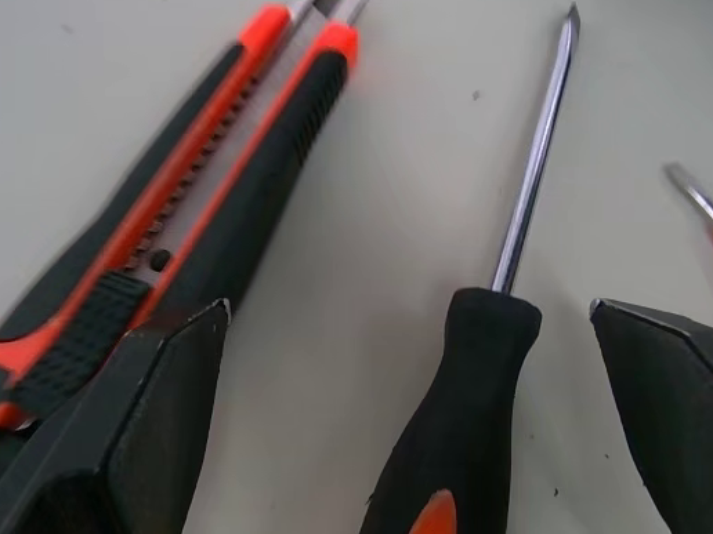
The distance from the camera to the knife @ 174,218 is 5 inches.
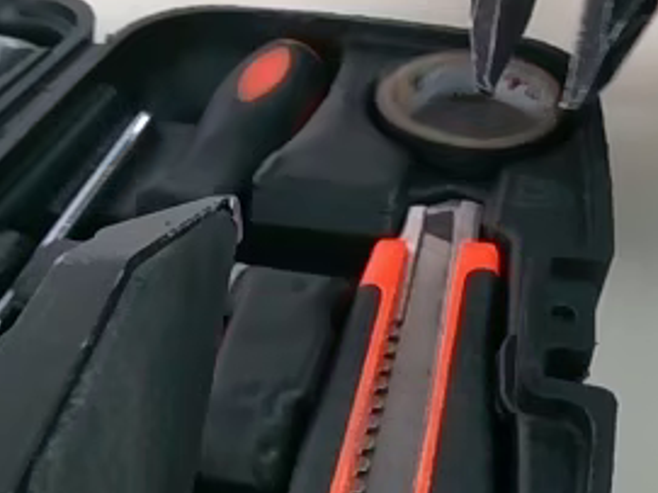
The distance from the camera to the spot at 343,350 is 8 inches.
